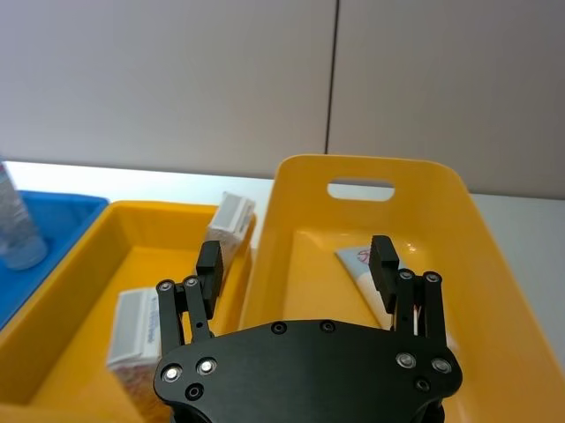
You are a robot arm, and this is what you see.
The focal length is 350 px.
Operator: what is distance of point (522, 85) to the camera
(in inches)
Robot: 15.7 inches
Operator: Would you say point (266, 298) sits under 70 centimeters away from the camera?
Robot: yes
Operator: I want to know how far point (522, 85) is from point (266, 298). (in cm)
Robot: 38.0 centimeters
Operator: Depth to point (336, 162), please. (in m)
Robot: 0.384 meters
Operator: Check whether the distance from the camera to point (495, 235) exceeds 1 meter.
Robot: no
